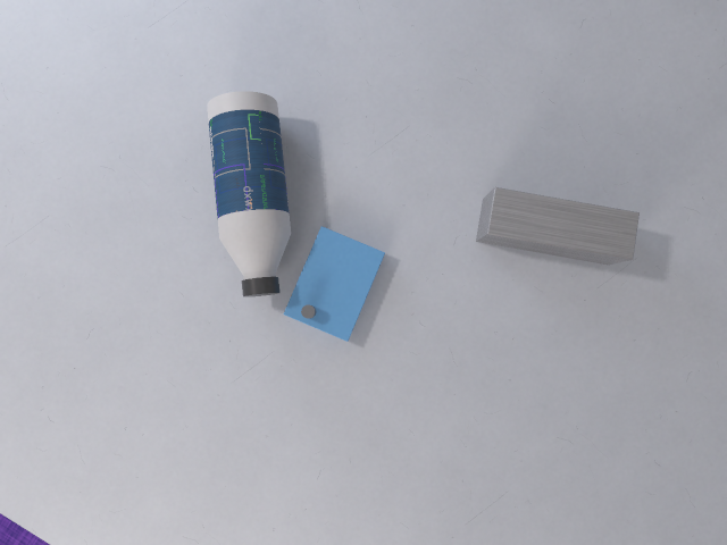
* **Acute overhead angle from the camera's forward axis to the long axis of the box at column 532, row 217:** 83 degrees
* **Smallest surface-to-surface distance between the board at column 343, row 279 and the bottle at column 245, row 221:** 1.1 centimeters
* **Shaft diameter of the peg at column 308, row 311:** 1.1 centimeters
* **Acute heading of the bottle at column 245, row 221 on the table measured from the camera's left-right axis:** 83 degrees
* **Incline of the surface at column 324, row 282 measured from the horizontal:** 0 degrees
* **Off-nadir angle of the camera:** 5 degrees
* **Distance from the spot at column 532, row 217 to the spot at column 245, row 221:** 22.6 centimeters
